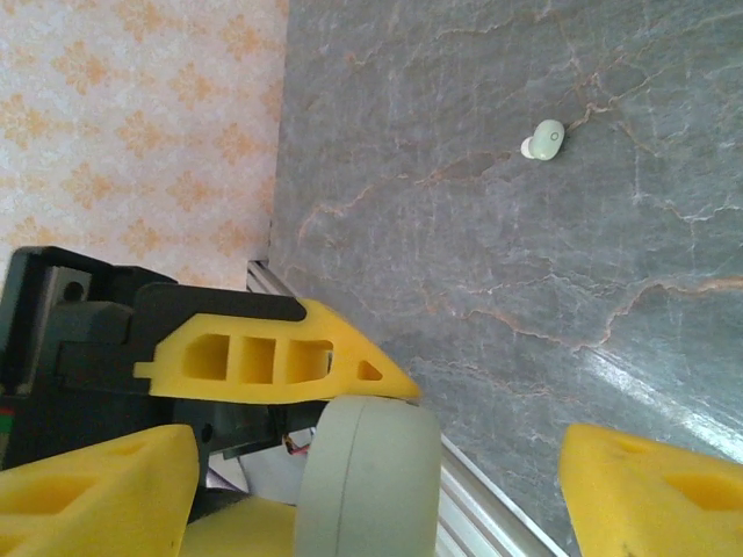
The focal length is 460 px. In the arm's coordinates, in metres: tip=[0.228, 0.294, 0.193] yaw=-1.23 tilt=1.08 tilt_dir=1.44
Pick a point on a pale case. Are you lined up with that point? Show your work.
Pale case: pixel (366, 493)
Going straight down, the gripper lands at: (378, 445)
Error right in the image ~ 0.008 m, after correcting for the viewing angle (in raw pixels, the point is left of the landing spot)
Error up in the image ~ -0.005 m
Image right, in the arm's axes = (cos(yaw), sin(yaw)) = (cos(-1.23), sin(-1.23)) = (0.334, -0.942)
Image up, in the arm's axes = (-sin(yaw), cos(yaw)) = (0.942, 0.334)
Move = error right * image right + error up * image up = 0.008 * (0.334, -0.942) + (-0.005) * (0.942, 0.334) = (-0.002, -0.009) m
Goal = tip + move = (0.228, 0.294) + (-0.002, -0.009) = (0.226, 0.285) m
Distance to move = sqrt((-0.002)**2 + (-0.009)**2) = 0.009 m
Lined up (within 0.02 m)? 0.009 < 0.02, so yes
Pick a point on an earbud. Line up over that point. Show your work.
Earbud: pixel (545, 138)
Going straight down, the gripper lands at: (378, 445)
Error right in the image ~ -0.084 m, after correcting for the viewing angle (in raw pixels, the point is right of the landing spot)
Error up in the image ~ 0.103 m
Image right, in the arm's axes = (cos(yaw), sin(yaw)) = (cos(-1.23), sin(-1.23)) = (0.334, -0.942)
Image up, in the arm's axes = (-sin(yaw), cos(yaw)) = (0.942, 0.334)
Move = error right * image right + error up * image up = -0.084 * (0.334, -0.942) + 0.103 * (0.942, 0.334) = (0.069, 0.114) m
Goal = tip + move = (0.228, 0.294) + (0.069, 0.114) = (0.297, 0.408) m
Distance to move = sqrt(0.069**2 + 0.114**2) = 0.133 m
Lined up before moving (within 0.02 m)? 0.133 >= 0.02, so no
